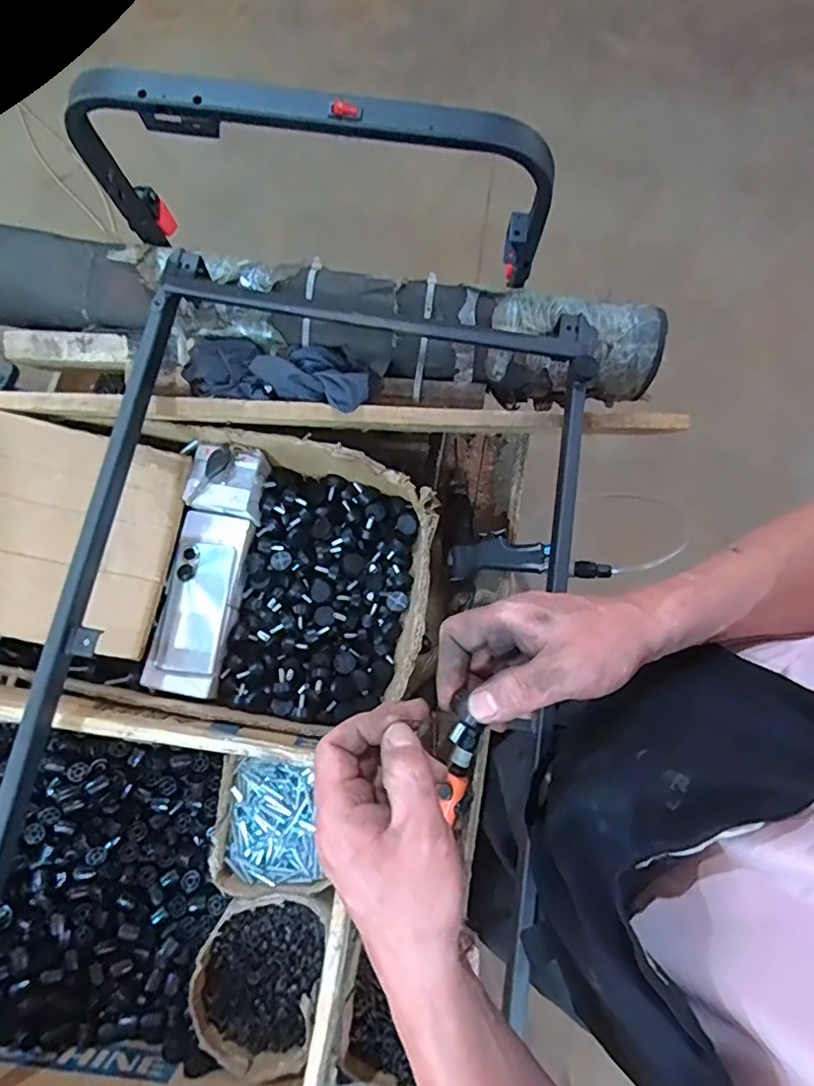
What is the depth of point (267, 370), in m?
0.66
